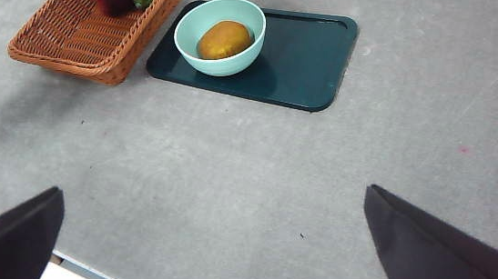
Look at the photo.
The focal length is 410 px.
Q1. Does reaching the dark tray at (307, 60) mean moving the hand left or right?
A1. right

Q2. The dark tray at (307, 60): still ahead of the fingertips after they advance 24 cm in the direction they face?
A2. yes

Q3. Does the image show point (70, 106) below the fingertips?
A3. no

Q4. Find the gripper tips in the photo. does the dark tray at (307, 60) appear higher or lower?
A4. higher

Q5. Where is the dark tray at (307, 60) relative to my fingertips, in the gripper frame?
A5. right 12.2 cm / down 7.3 cm / forward 41.6 cm

